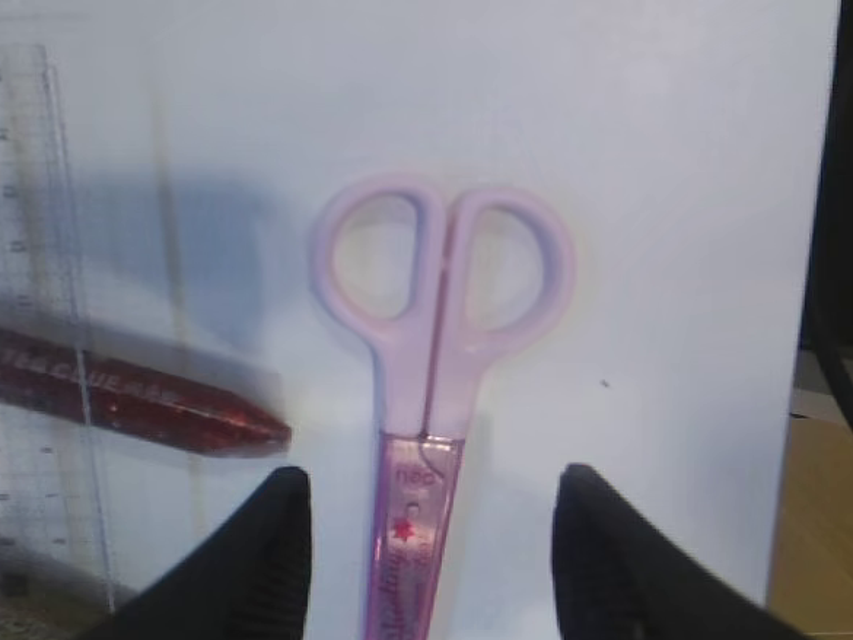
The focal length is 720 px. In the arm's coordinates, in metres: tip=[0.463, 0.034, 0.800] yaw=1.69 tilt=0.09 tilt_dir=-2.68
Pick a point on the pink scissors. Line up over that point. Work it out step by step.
Pink scissors: pixel (433, 356)
Where the gripper would land: (434, 432)
Gap right in the image ≈ 0.000 m
Gap up in the image ≈ 0.016 m
Image right, in the arm's axes = (cos(yaw), sin(yaw)) = (cos(1.69), sin(1.69)) = (-0.119, 0.993)
Image up, in the arm's axes = (-sin(yaw), cos(yaw)) = (-0.993, -0.119)
Move = gap right × image right + gap up × image up = 0.000 × (-0.119, 0.993) + 0.016 × (-0.993, -0.119) = (-0.016, -0.002) m
Goal = tip + move = (0.463, 0.034) + (-0.016, -0.002) = (0.447, 0.032) m
Distance to move = √((-0.016)² + (-0.002)²) = 0.016 m
Lined up already (within 0.02 m)? 0.016 < 0.02, so yes
